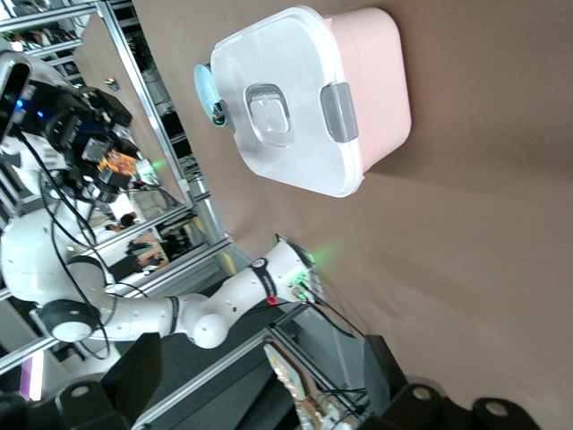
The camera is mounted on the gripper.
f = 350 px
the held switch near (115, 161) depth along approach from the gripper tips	29.7 cm.
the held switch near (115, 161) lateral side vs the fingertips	Left.
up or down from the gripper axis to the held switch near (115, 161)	Up.
